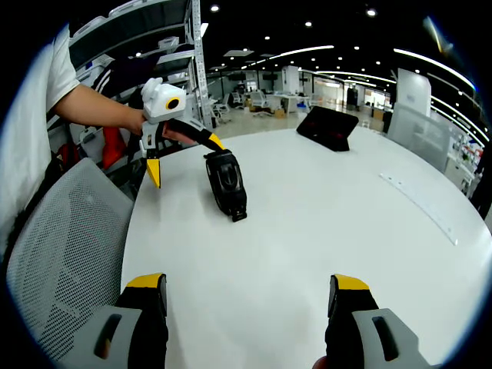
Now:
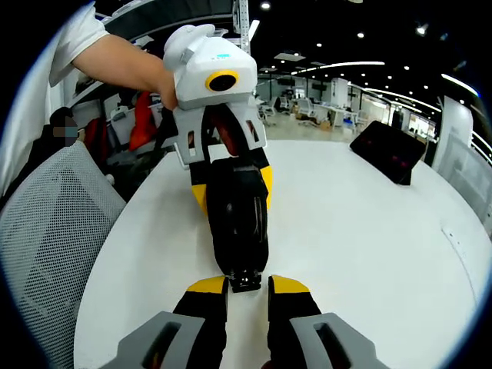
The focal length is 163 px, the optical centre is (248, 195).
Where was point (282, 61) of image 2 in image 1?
[231, 57]
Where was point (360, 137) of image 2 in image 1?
[304, 121]
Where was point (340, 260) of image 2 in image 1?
[292, 199]
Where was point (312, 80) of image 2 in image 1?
[262, 71]
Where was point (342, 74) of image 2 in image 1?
[292, 62]
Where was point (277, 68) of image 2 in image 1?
[227, 65]
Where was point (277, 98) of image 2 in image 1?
[230, 94]
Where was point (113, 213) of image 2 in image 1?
[124, 213]
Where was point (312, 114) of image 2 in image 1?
[265, 105]
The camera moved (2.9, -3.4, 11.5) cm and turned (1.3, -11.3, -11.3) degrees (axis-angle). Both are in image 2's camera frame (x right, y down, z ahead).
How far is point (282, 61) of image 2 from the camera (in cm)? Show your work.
Same point in image 1: (231, 57)
Lens distortion: too large to triangulate
Depth ≈ 386.0 cm
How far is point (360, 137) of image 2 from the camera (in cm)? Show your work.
Same point in image 1: (304, 121)
Lens distortion: too large to triangulate
Depth ≈ 40.6 cm
